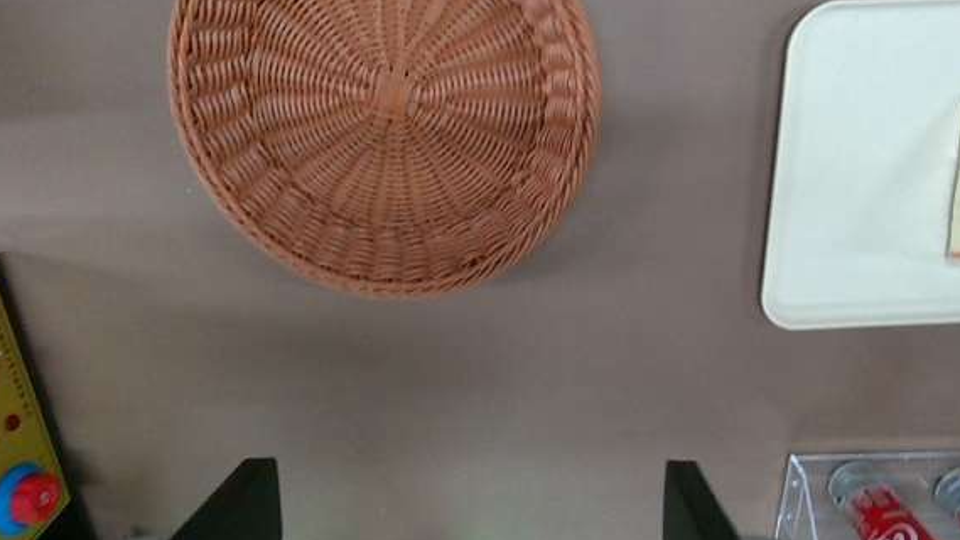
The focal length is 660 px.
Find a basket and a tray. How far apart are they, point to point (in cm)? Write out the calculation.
Basket: pixel (383, 75), depth ≈ 47.5 cm
Tray: pixel (883, 70), depth ≈ 48.9 cm
Offset across the image ≈ 37.2 cm
Depth offset = 48.9 - 47.5 = 1.4 cm
Distance = sqrt(offset across the image^2 + depth offset^2) = sqrt(37.2^2 + 1.4^2) = 37.2 cm
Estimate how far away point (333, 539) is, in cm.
67.1
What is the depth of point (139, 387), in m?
0.597
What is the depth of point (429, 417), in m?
0.612
